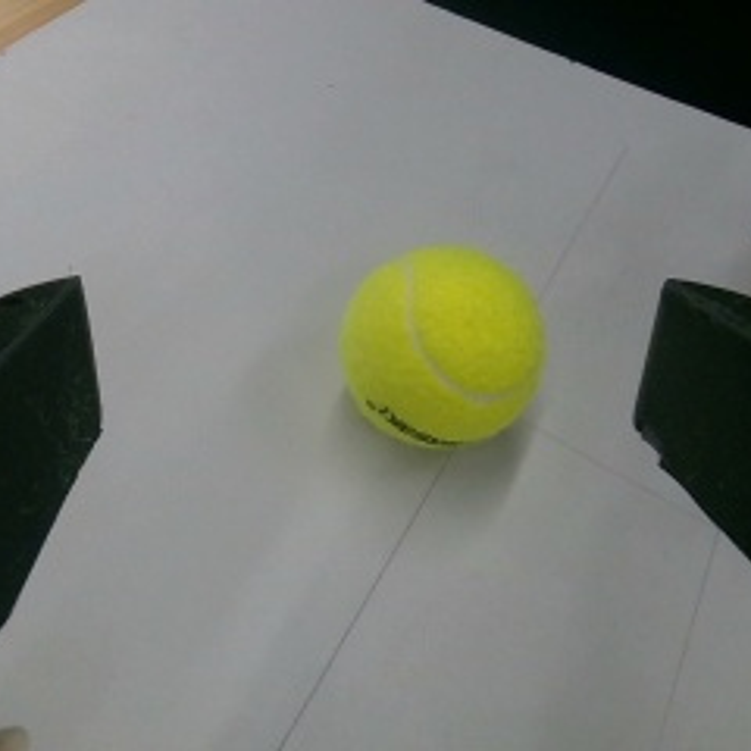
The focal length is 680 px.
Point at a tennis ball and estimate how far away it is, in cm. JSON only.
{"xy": [442, 336], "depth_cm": 19.6}
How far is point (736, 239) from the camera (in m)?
0.32
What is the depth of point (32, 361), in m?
0.08
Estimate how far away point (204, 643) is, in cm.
20.0
